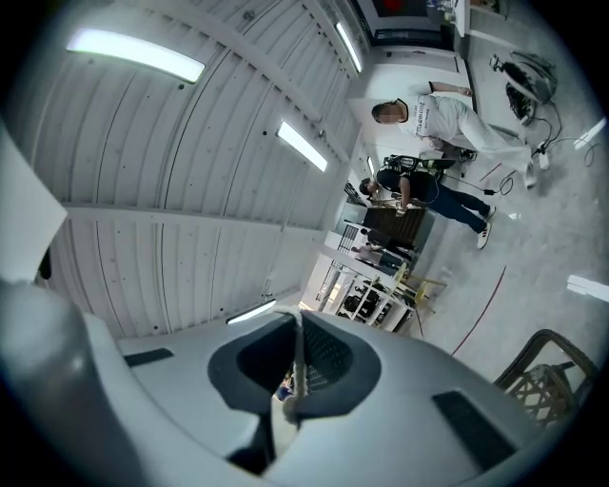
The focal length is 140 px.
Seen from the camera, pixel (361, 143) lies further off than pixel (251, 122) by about 2.1 m.
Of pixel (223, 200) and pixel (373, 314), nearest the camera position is pixel (223, 200).
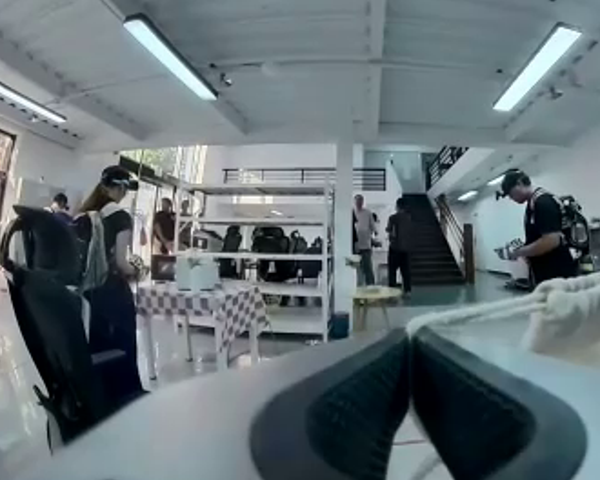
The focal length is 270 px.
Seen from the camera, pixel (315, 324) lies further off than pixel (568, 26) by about 2.4 m.
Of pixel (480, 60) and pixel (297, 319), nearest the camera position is pixel (480, 60).
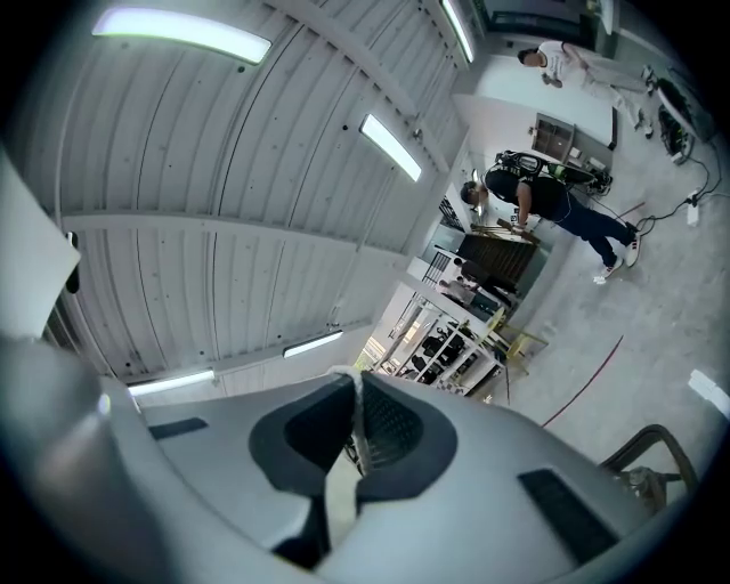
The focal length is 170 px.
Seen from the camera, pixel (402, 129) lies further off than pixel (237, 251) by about 0.4 m.
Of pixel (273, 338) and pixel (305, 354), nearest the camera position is pixel (273, 338).
